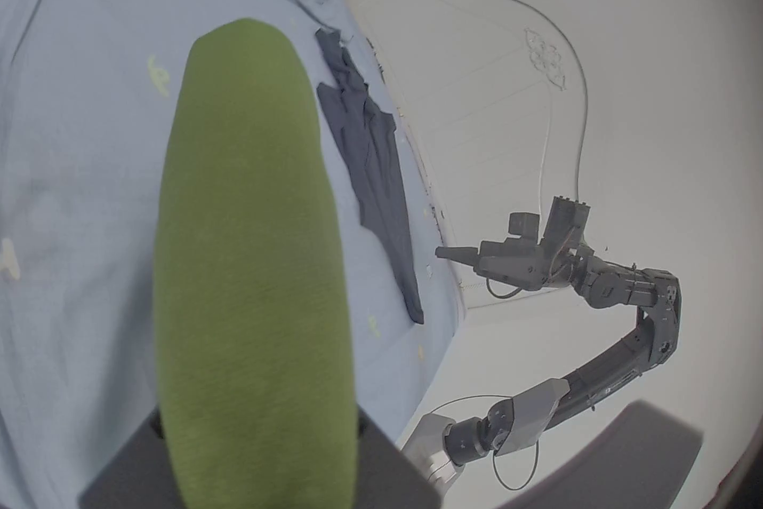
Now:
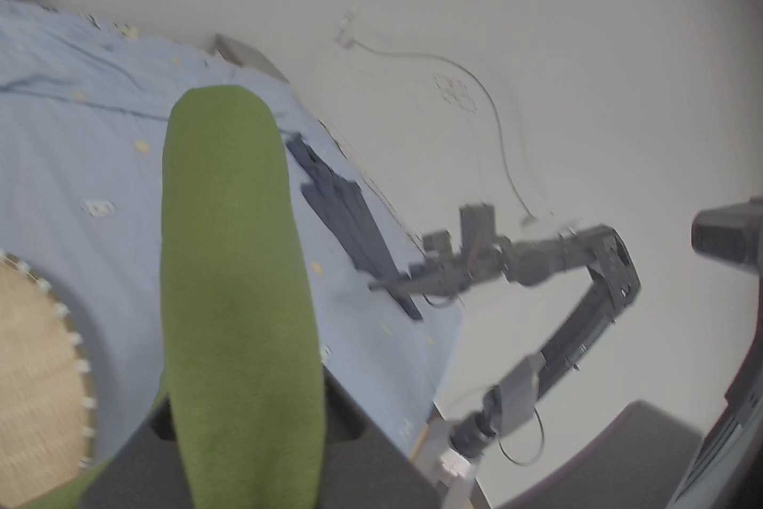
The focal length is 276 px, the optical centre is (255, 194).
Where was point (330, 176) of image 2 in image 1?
[362, 92]
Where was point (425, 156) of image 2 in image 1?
[485, 120]
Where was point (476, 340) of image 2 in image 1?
[461, 360]
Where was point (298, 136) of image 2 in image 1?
[336, 34]
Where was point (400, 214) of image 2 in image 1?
[430, 180]
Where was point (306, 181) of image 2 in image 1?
[328, 83]
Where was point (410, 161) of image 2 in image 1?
[464, 120]
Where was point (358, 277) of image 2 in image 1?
[361, 233]
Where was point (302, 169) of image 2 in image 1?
[328, 69]
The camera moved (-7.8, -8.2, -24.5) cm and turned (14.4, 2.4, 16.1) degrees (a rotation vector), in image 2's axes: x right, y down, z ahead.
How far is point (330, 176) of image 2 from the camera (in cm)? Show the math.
Same point in image 1: (362, 92)
Lens distortion: too large to triangulate
Depth by eye ~ 91.6 cm
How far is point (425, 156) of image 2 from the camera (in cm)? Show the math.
Same point in image 1: (485, 120)
Lens distortion: too large to triangulate
Depth by eye ~ 105.0 cm
